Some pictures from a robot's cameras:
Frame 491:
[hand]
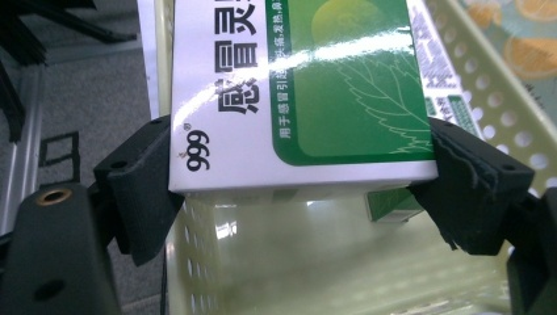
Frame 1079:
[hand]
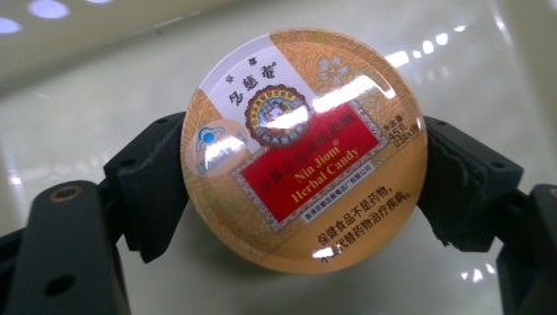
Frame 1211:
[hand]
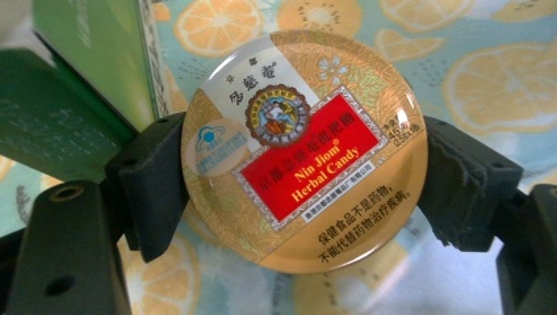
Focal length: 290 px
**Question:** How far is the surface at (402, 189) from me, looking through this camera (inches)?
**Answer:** 3.2

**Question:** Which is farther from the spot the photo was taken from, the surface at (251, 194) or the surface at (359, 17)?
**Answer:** surface at (359, 17)

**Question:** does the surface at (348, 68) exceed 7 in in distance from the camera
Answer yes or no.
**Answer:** No

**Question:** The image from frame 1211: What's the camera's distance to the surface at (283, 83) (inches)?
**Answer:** 3.4

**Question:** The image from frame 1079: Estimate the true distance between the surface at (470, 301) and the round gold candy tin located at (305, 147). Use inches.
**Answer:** 3.4

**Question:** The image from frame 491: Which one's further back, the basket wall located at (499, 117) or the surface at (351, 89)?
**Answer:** basket wall located at (499, 117)

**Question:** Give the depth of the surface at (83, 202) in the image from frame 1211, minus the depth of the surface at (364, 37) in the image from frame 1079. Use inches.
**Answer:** -1.6

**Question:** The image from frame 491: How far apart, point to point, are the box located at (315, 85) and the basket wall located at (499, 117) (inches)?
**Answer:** 6.5

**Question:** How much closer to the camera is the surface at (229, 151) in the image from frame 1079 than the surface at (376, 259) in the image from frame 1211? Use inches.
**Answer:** 1.9

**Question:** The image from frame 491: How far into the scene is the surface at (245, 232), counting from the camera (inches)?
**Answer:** 8.0

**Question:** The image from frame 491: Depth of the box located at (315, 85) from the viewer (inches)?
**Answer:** 3.2

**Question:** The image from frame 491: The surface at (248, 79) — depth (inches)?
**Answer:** 3.2

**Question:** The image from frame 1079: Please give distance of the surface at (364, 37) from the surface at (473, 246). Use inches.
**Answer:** 3.0

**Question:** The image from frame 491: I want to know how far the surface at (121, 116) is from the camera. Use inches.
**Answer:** 39.4

